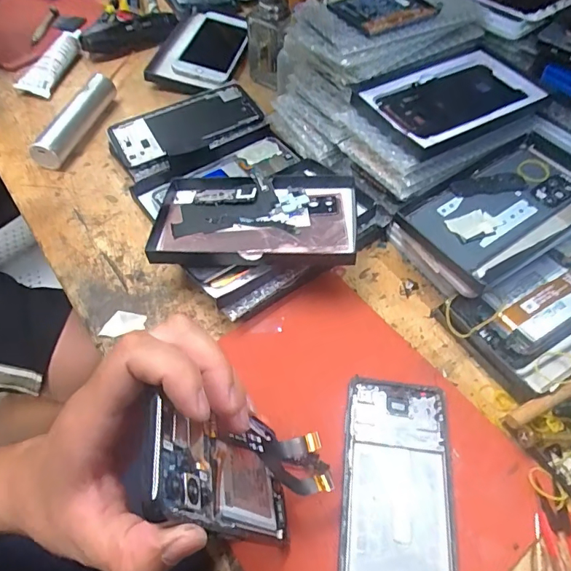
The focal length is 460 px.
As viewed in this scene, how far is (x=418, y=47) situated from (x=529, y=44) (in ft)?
0.381

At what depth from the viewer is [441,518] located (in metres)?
0.307

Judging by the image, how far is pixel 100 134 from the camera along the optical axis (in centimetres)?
49.9

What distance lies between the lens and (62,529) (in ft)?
0.667

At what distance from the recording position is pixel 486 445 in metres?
0.338

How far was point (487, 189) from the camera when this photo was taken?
0.401 meters

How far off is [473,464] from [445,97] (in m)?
0.311

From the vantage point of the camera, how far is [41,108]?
545mm

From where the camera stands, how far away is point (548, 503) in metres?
0.313

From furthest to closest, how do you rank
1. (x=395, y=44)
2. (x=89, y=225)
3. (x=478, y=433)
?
(x=89, y=225)
(x=395, y=44)
(x=478, y=433)

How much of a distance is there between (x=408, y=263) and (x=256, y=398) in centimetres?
19.1

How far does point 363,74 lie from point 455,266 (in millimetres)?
182

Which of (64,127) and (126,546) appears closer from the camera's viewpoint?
(126,546)

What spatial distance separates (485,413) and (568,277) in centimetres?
13.7

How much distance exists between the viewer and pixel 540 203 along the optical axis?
0.392 meters

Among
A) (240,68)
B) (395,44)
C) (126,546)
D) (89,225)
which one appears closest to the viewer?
(126,546)

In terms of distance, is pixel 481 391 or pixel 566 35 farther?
pixel 566 35

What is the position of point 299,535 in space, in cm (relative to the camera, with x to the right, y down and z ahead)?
(0.9, 16.7, 30.4)

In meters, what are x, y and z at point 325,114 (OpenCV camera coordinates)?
(0.037, -0.161, 0.430)

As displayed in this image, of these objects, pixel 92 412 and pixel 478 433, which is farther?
pixel 478 433

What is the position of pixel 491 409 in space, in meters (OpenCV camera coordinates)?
(0.161, 0.097, 0.358)

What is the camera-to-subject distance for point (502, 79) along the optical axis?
1.445ft

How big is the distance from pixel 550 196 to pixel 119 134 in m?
0.425
